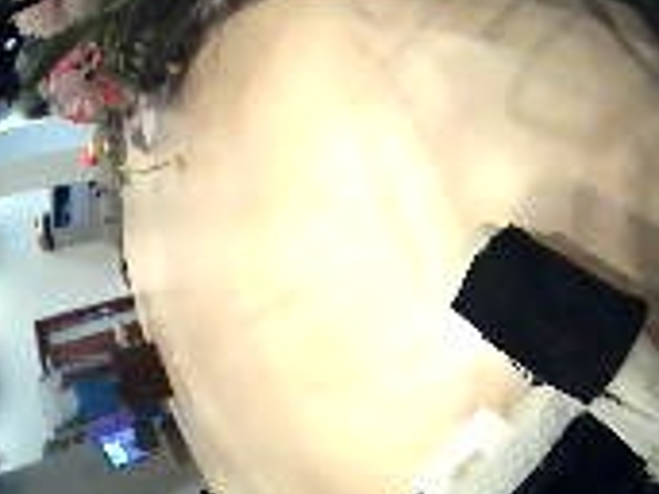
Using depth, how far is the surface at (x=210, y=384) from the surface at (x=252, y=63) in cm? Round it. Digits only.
23
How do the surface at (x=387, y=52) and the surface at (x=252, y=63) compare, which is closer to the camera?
surface at (x=387, y=52)
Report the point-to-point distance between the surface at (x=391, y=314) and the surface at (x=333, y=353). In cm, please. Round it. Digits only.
3
